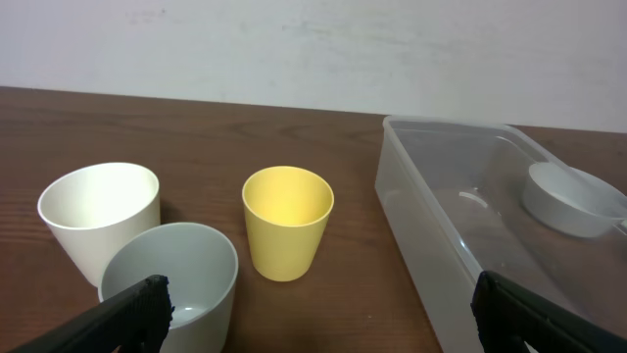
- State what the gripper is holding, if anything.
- The gripper isn't holding anything; its fingers are wide apart with nothing gripped between them.
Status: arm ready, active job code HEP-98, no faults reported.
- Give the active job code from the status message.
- HEP-98
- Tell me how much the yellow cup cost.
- Can't tell from the photo.
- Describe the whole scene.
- A white cup, a grey cup and a yellow cup stand on a dark brown wooden surface in front of a pale wall. To the right is a translucent grey bin with a round white container inside it. Two black gripper fingers show at the bottom edges of the photo.
- Looking at this photo, what's the depth of the grey cup at x=177, y=279 (m)?
- 0.241 meters
- lateral offset of the grey cup at x=177, y=279 from the gripper fingers (m)?
- left by 0.105 meters
